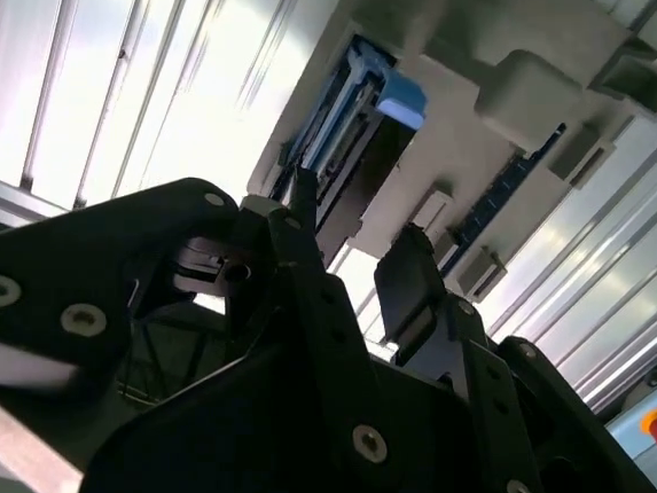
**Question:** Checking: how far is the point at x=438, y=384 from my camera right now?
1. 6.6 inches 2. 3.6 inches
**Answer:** 2

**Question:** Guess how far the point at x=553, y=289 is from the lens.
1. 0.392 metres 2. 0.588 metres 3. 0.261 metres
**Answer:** 1

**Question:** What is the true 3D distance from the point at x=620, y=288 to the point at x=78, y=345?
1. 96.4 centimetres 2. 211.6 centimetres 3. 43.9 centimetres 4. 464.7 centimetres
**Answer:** 3

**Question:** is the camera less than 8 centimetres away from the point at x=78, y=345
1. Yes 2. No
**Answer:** 1

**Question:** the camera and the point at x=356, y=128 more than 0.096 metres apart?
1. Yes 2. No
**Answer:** 1

